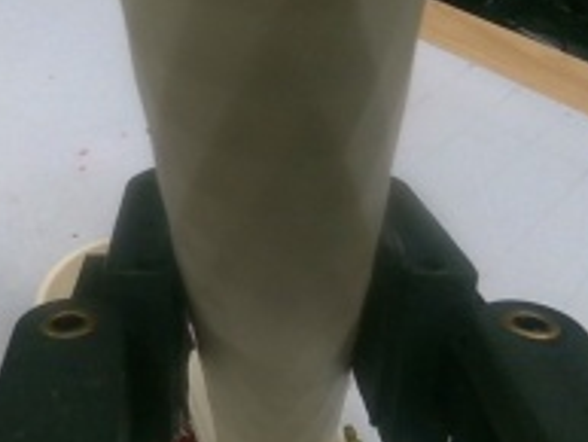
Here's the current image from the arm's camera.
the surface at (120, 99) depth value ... 345 millimeters.
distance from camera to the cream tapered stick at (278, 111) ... 56 millimeters.
